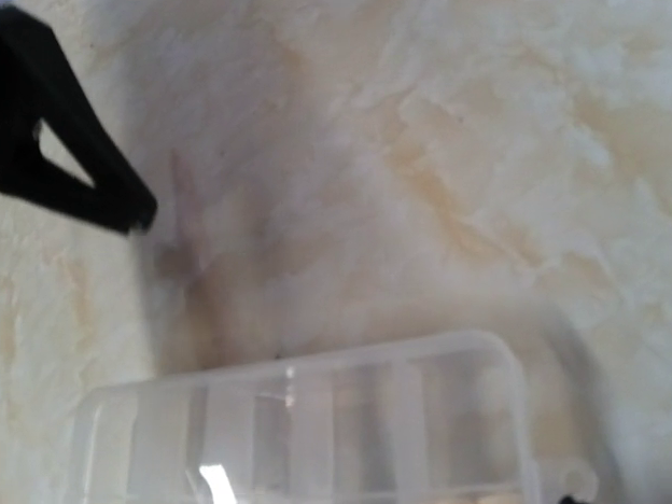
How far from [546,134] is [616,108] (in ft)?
0.070

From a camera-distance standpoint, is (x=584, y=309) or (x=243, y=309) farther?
(x=243, y=309)

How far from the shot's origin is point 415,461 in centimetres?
12.7

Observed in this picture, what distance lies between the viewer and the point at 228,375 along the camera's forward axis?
16.3cm

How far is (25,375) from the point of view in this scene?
0.210 meters

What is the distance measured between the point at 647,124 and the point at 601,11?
4.8cm

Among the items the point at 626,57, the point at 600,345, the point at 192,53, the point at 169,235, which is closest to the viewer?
the point at 600,345

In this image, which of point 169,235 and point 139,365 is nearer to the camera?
point 139,365

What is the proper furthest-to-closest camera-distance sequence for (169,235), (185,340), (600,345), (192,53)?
1. (192,53)
2. (169,235)
3. (185,340)
4. (600,345)

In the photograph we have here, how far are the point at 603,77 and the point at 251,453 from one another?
149 mm

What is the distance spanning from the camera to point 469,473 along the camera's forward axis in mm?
120

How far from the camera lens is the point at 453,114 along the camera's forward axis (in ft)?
0.549

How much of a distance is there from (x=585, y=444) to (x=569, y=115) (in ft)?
0.295

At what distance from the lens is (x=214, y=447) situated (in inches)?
6.06

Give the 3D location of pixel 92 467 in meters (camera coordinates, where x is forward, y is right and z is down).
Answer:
(0.172, -0.084, 0.074)

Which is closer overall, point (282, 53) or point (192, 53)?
point (282, 53)

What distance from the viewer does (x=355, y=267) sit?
15.9 cm

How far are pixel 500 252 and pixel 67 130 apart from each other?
135mm

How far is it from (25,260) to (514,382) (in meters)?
0.232

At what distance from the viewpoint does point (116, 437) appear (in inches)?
6.80

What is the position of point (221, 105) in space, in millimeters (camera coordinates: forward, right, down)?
(225, -48, -62)

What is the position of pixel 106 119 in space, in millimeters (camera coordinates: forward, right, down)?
(268, -119, -69)

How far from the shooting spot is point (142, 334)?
0.187 m
